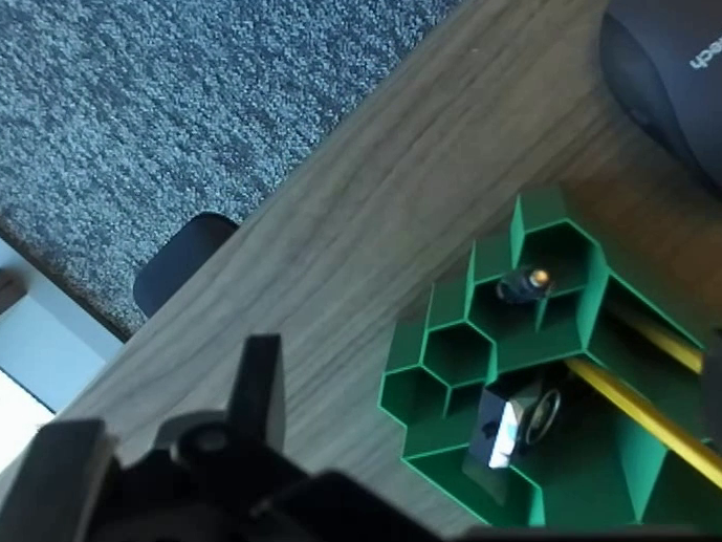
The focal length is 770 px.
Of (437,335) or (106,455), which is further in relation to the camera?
(437,335)

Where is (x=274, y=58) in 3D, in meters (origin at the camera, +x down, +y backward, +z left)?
(-0.283, -1.025, 0.116)

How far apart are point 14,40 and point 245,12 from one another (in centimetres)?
34.1

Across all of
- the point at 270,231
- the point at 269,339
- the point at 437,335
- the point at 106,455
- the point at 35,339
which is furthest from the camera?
the point at 35,339

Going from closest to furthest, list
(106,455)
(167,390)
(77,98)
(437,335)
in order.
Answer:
(106,455) < (437,335) < (167,390) < (77,98)

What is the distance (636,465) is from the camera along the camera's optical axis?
10.07 inches

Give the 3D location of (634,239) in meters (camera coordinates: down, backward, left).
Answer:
(-0.012, -0.293, -0.104)

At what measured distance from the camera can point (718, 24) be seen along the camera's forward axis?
0.230 m

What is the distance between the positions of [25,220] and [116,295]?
0.177 meters

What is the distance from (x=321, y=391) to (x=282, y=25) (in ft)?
2.515

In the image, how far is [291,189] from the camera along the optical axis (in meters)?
0.313

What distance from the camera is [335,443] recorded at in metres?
0.356

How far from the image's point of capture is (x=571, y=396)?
0.277 metres

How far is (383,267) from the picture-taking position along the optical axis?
0.318 m

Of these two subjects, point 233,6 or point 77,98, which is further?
point 77,98

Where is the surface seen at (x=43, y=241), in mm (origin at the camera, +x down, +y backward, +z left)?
(-45, -1187, 491)

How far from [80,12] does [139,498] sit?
107.3 cm

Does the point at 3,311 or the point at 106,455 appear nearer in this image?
the point at 106,455

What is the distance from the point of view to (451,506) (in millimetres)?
357

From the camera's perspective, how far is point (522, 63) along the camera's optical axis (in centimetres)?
27.7

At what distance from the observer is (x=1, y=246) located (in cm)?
117.7

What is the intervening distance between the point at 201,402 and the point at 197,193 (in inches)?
31.10

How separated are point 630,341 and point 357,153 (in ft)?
0.404
